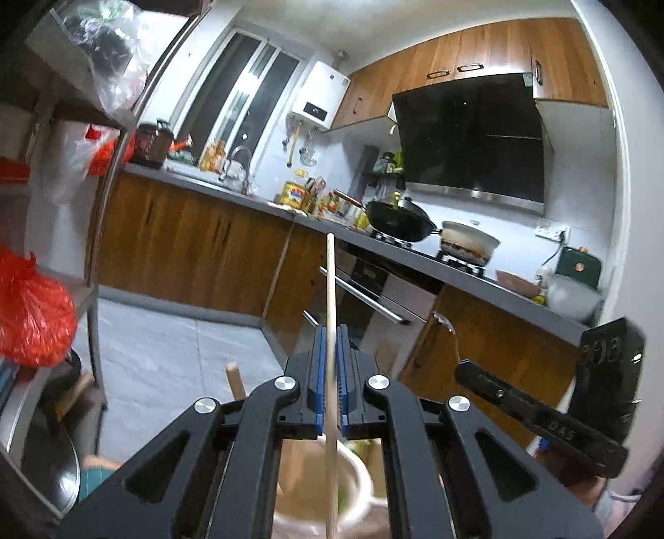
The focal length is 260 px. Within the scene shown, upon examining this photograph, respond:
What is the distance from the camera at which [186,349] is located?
110.2 cm

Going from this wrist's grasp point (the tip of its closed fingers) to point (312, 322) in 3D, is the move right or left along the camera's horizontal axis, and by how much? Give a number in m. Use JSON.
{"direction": "left", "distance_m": 0.066}

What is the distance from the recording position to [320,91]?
5.407 ft

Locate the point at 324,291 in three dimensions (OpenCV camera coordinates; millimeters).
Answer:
(-18, 84, 1096)

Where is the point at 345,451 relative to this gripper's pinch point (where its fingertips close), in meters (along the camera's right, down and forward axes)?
(0.012, 0.089, 0.015)

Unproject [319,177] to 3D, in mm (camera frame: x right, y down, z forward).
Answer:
(-71, -736, 1897)

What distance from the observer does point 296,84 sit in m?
1.75

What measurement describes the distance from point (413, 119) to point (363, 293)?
1048 millimetres

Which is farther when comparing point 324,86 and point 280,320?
point 324,86

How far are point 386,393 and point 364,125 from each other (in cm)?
178.2

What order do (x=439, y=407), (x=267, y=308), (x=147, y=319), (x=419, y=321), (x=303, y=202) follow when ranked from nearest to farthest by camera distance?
(x=439, y=407), (x=419, y=321), (x=147, y=319), (x=267, y=308), (x=303, y=202)

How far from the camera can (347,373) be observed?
8.7 cm

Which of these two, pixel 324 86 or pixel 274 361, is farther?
pixel 324 86

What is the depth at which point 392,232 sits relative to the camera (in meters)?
1.16

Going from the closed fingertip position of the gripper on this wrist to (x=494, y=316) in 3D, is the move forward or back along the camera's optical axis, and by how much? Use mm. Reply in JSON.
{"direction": "forward", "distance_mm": 372}

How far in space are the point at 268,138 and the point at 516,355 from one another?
2.05m

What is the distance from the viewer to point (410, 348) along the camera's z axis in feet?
2.23

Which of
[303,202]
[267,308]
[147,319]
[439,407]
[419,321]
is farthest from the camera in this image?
[303,202]

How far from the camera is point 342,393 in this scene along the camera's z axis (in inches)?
3.02

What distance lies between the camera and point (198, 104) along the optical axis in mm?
1498

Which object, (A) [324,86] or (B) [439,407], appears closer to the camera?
(B) [439,407]

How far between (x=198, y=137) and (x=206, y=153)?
0.610 ft

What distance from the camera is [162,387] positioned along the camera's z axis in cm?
79.0

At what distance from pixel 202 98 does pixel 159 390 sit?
2005 mm

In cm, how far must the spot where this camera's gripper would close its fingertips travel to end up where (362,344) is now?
75.5

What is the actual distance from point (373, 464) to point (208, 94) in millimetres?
2295

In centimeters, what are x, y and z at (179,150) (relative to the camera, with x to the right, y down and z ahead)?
(-112.3, -91.7, 152.4)
